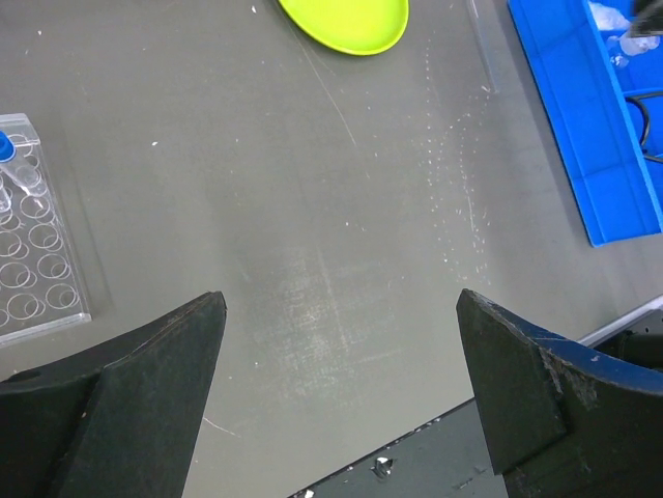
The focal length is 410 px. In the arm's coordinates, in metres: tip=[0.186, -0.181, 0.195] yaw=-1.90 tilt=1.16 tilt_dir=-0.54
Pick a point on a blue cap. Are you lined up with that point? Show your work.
Blue cap: pixel (7, 149)
Where the gripper would land if it went straight down: (238, 326)
Gap right in the picture ~ -0.136 m
Gap up in the picture ~ 0.078 m
Picture right, in the arm's axes = (cos(yaw), sin(yaw)) = (cos(-1.90), sin(-1.90)) = (-0.323, -0.946)
Picture up, in the arm's axes = (-sin(yaw), cos(yaw)) = (0.946, -0.323)
Move = gap right * picture right + gap up * picture up = -0.136 * (-0.323, -0.946) + 0.078 * (0.946, -0.323) = (0.118, 0.103) m
Target = tip + move = (0.186, -0.181) + (0.118, 0.103) = (0.304, -0.078) m
Length of the move = sqrt(0.118**2 + 0.103**2) = 0.157 m
Lined up (within 0.02 m)? 0.157 >= 0.02, so no
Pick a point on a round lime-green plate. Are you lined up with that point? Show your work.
Round lime-green plate: pixel (353, 26)
Where the gripper would land if it went straight down: (238, 326)
Gap right in the picture ~ 0.091 m
Gap up in the picture ~ 0.292 m
Picture right, in the arm's axes = (cos(yaw), sin(yaw)) = (cos(-1.90), sin(-1.90)) = (-0.323, -0.946)
Picture up, in the arm's axes = (-sin(yaw), cos(yaw)) = (0.946, -0.323)
Move = gap right * picture right + gap up * picture up = 0.091 * (-0.323, -0.946) + 0.292 * (0.946, -0.323) = (0.247, -0.180) m
Target = tip + move = (0.186, -0.181) + (0.247, -0.180) = (0.433, -0.361) m
Length of the move = sqrt(0.247**2 + (-0.180)**2) = 0.306 m
Lined up (within 0.02 m)? 0.306 >= 0.02, so no
